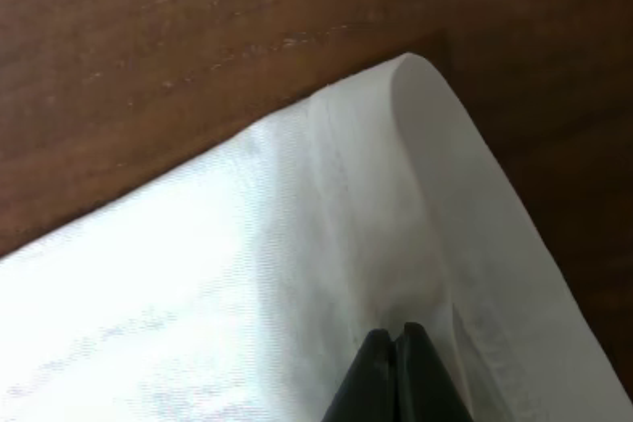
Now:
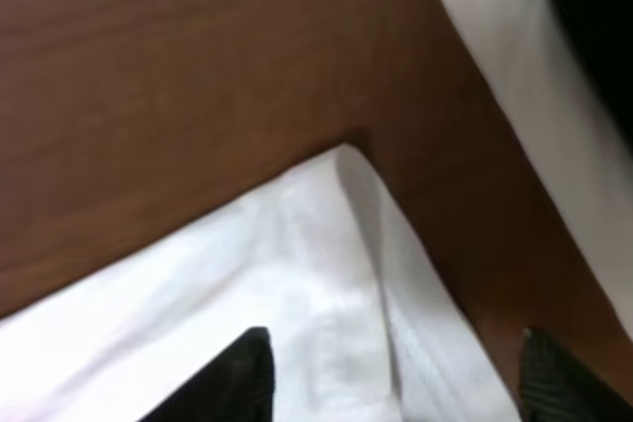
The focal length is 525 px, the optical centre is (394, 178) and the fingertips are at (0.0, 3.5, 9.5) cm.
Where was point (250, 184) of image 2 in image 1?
[268, 109]
